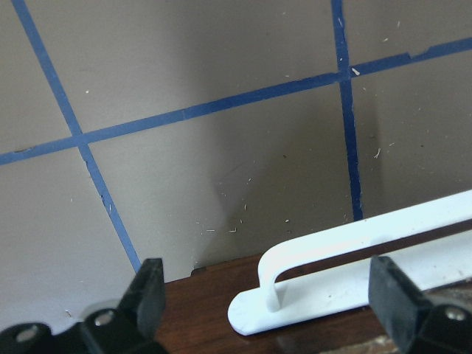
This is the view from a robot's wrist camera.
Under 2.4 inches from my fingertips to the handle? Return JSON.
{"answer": false}
